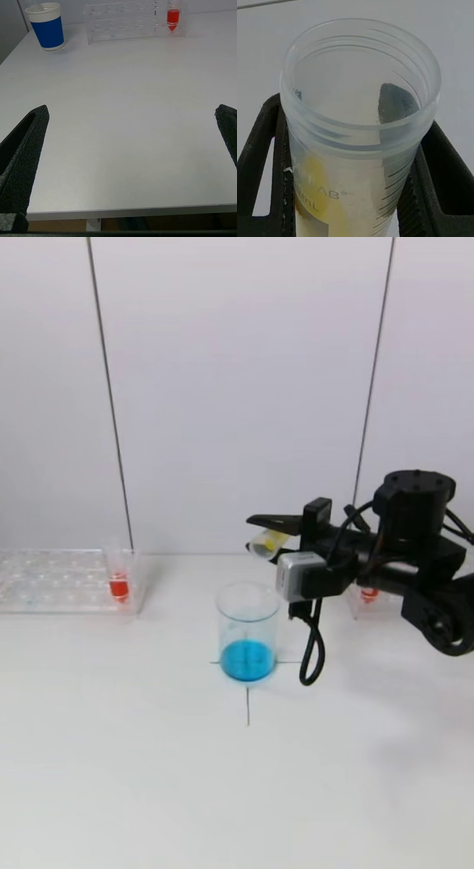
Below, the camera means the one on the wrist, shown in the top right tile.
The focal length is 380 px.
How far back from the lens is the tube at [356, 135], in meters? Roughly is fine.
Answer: Approximately 0.09 m.
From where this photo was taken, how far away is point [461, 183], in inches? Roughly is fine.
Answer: 4 in, roughly.
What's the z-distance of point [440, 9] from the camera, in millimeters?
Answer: Close to 389 mm.
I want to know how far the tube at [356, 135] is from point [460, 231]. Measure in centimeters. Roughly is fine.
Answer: 3 cm
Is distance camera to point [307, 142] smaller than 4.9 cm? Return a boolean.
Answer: false
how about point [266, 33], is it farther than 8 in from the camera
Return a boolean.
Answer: true
